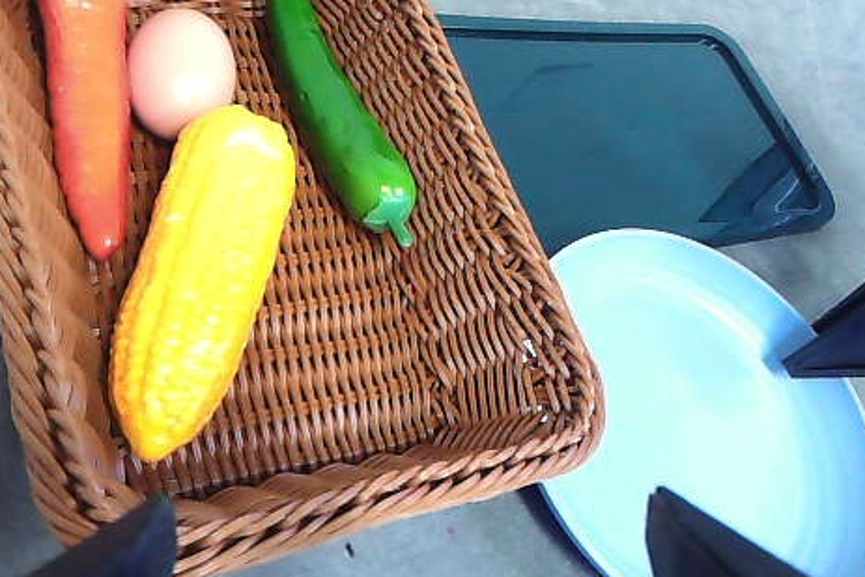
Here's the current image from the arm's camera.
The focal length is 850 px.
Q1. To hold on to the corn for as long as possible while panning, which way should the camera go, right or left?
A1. left

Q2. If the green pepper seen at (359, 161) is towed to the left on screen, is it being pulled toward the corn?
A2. yes

